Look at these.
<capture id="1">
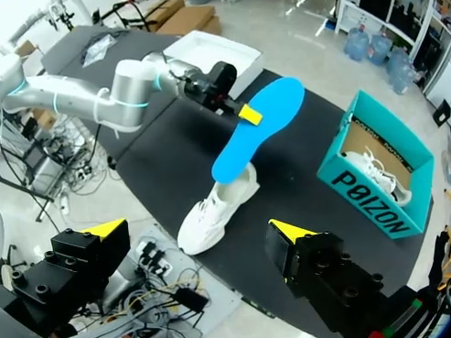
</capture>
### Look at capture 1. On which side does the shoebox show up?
right

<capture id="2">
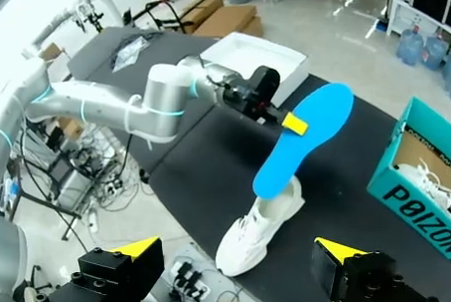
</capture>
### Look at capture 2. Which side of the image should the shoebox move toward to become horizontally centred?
left

